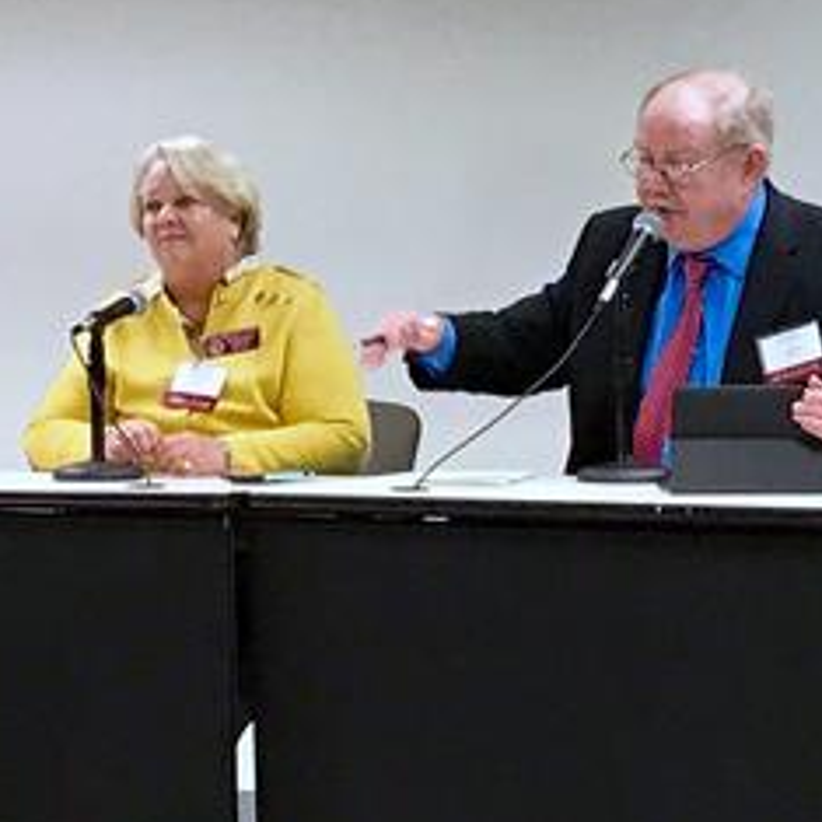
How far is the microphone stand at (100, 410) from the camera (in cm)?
530.1
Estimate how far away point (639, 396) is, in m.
5.281
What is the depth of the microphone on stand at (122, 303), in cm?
547.7
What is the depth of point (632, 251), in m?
5.180
